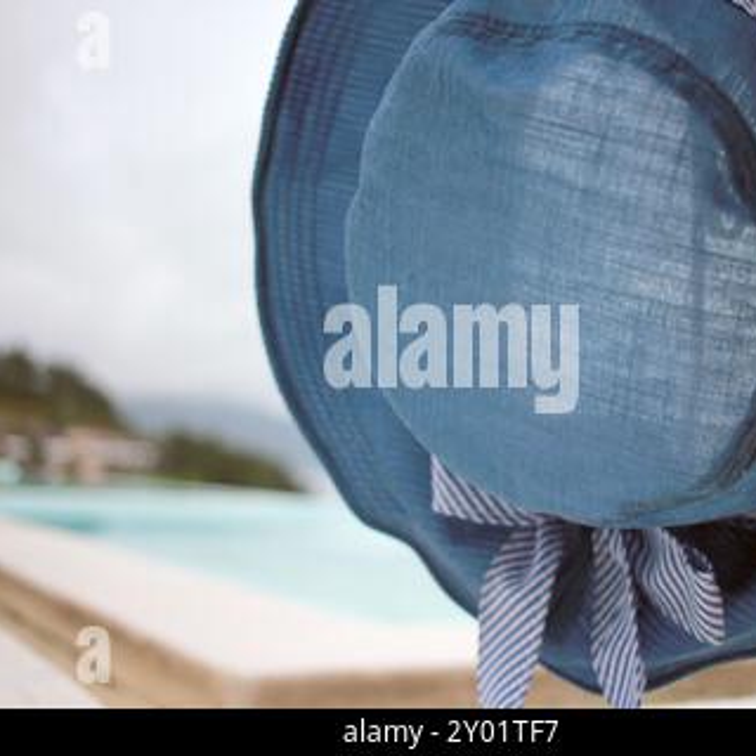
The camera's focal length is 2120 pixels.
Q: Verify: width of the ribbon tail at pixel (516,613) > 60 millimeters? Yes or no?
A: No.
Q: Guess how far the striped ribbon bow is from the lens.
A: Around 817 millimeters.
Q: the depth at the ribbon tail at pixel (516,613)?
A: Around 805 millimeters.
